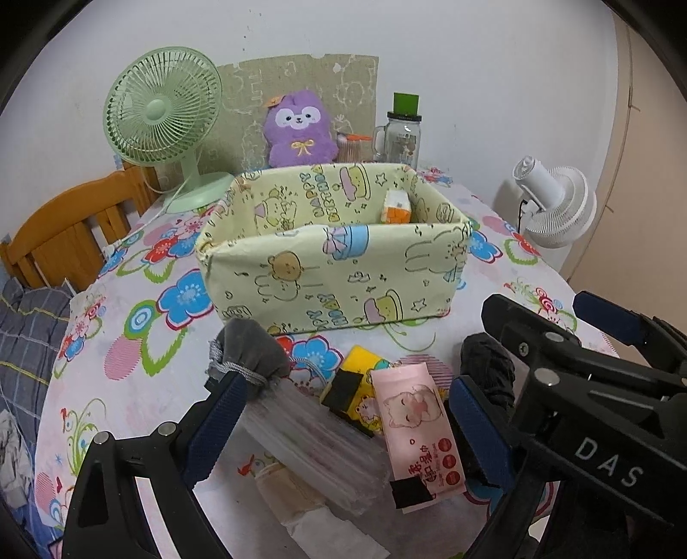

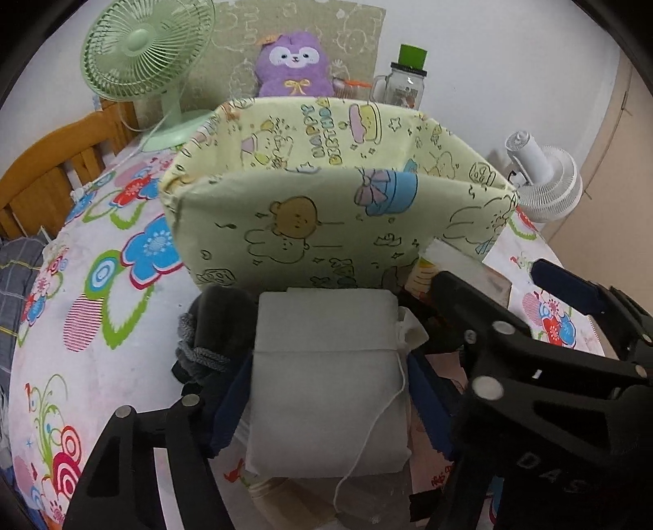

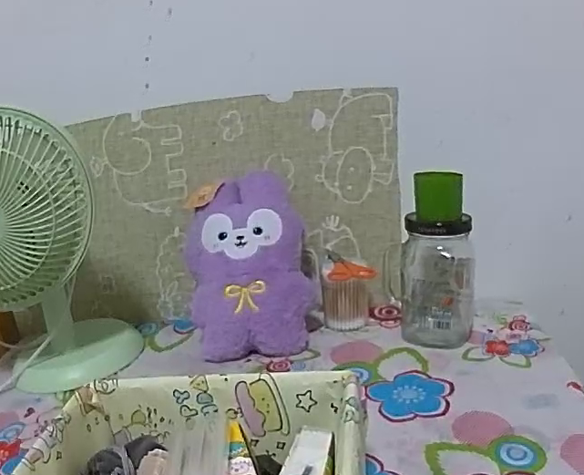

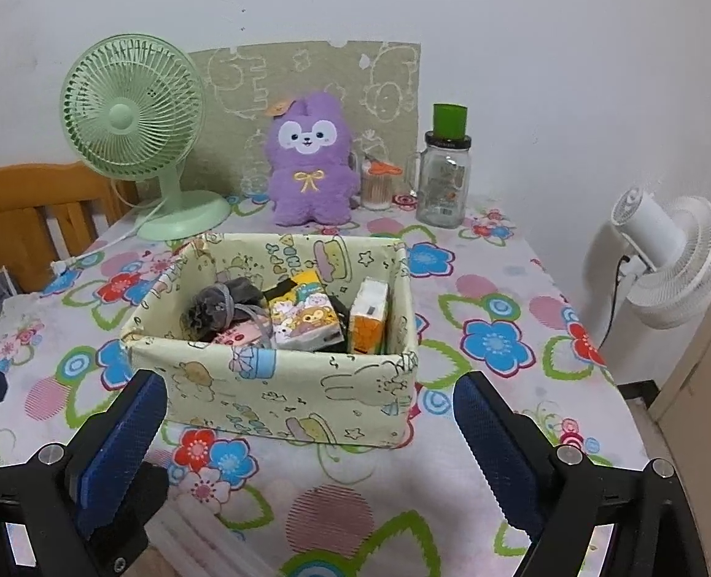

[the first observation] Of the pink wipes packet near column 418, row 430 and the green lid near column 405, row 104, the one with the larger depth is the green lid.
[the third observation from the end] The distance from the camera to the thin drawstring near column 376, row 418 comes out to 9.2 centimeters.
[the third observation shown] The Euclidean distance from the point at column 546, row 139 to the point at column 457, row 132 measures 11.7 centimeters.
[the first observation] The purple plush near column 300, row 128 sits 42.7 centimeters from the camera.
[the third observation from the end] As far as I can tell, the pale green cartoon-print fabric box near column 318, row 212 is 10.1 centimeters from the camera.
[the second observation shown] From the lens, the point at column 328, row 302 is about 11.7 centimeters away.
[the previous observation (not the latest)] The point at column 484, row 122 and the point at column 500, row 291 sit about 22.6 centimeters from each other.
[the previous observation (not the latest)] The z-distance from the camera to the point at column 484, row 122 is 66.7 centimeters.
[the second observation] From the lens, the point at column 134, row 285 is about 16.3 centimeters away.
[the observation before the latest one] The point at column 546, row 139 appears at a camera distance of 66.4 centimeters.
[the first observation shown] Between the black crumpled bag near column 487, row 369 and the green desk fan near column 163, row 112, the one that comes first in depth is the black crumpled bag.
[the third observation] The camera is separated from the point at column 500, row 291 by 71.2 centimeters.
